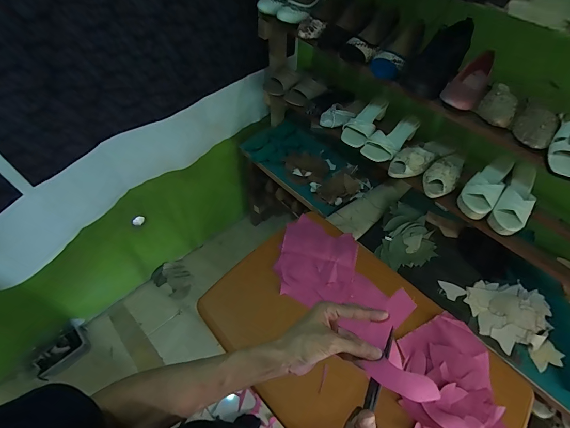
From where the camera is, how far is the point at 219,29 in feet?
3.051

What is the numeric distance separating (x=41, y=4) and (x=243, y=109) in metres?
0.713

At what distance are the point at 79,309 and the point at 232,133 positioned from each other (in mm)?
1070

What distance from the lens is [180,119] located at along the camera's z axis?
1027 millimetres

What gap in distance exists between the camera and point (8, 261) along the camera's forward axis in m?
0.913

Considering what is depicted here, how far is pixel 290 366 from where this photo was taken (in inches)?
15.32

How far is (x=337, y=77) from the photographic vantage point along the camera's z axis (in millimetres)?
1178

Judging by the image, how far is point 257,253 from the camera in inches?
33.48

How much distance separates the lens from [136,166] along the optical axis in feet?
3.432

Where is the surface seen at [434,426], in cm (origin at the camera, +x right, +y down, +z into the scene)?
(32.0, 45.5, 64.4)

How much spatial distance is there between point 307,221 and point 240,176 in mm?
654

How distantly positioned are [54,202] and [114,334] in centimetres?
74.9

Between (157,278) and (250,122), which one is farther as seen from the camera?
(157,278)

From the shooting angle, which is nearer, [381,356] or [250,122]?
[381,356]

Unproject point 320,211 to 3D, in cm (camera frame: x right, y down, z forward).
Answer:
(13.4, -1.1, 112.0)

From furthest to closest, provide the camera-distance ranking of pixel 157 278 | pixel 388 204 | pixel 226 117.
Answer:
pixel 157 278 → pixel 226 117 → pixel 388 204

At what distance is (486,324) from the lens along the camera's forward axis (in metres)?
0.879

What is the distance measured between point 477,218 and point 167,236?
4.100ft

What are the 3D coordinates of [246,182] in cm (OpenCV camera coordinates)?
(-19.6, -15.7, 151.0)

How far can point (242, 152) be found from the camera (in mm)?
1233

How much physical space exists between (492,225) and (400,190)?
375 mm

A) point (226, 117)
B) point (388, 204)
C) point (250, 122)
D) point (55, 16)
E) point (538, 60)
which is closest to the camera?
point (55, 16)

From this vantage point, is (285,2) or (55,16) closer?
(55,16)
